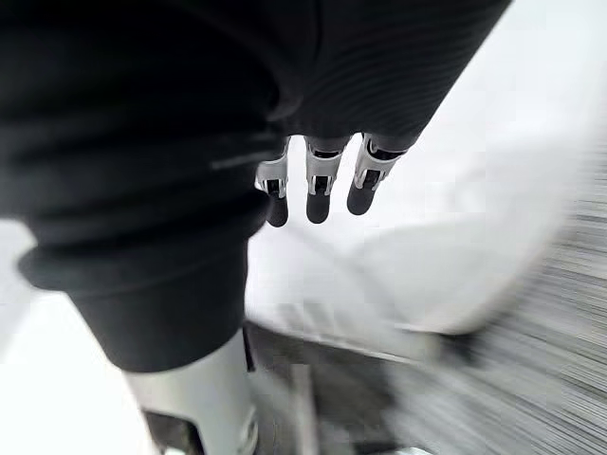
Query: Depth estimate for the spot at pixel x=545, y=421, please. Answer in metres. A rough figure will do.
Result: Seen from the camera, the spot at pixel x=545, y=421 lies at a depth of 0.42 metres.
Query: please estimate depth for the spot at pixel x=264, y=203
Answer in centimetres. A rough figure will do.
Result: The spot at pixel x=264, y=203 has a depth from the camera of 7 centimetres.
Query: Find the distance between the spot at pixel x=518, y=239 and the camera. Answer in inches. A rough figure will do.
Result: Measured from the camera, the spot at pixel x=518, y=239 is 9 inches away.
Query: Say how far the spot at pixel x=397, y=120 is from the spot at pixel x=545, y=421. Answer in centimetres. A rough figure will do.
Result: The straight-line distance between the spot at pixel x=397, y=120 and the spot at pixel x=545, y=421 is 58 centimetres.
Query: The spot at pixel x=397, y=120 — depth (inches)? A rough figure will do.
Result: Measured from the camera, the spot at pixel x=397, y=120 is 3 inches away.
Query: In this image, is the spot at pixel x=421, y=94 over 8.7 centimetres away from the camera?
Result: No
